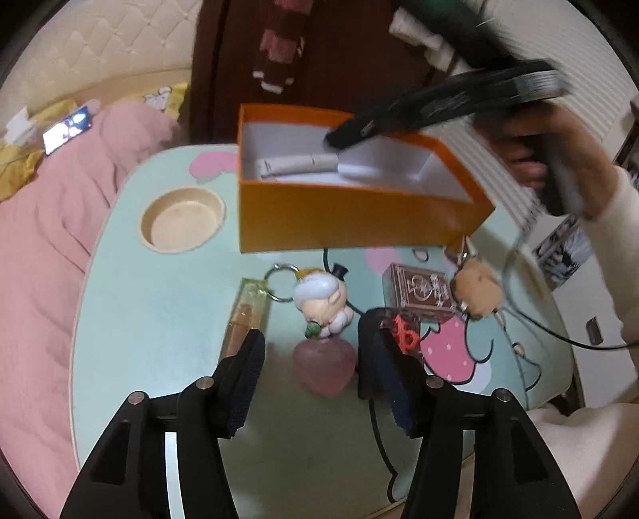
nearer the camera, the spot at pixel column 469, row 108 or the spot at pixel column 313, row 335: spot at pixel column 469, row 108
